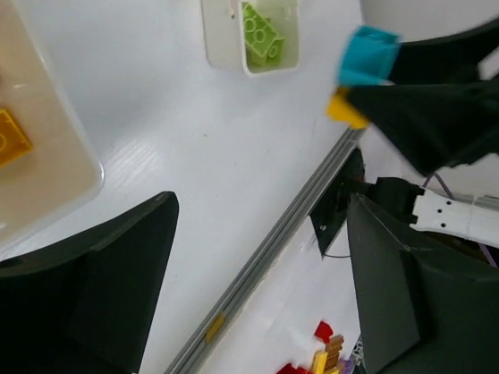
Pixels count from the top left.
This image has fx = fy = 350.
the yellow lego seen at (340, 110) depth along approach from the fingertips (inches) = 5
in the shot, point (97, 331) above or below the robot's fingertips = below
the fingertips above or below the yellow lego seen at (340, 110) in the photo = below
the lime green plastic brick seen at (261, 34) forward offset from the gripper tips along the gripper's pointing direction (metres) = 0.26
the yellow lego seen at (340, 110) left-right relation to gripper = right
